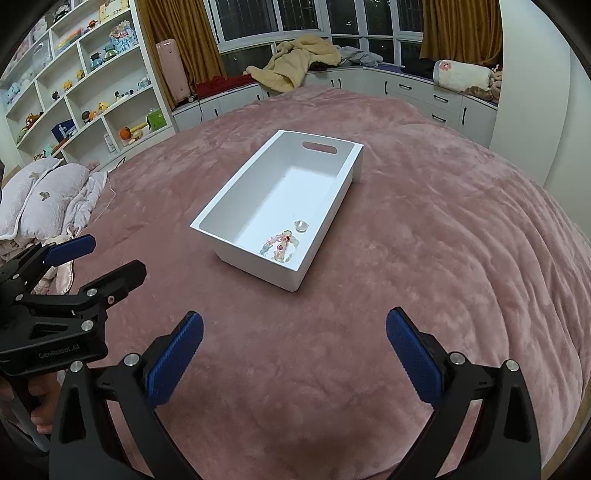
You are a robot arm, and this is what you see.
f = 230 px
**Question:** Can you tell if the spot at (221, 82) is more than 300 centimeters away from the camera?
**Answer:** no

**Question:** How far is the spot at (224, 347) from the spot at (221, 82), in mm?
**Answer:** 1877 millimeters or so.

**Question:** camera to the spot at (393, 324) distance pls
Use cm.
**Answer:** Depth: 10.4 centimeters.

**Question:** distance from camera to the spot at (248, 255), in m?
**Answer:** That's 0.300 meters.

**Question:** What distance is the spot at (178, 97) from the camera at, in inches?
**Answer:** Its depth is about 51.2 inches.

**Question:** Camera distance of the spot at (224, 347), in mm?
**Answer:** Somewhere near 297 millimeters.

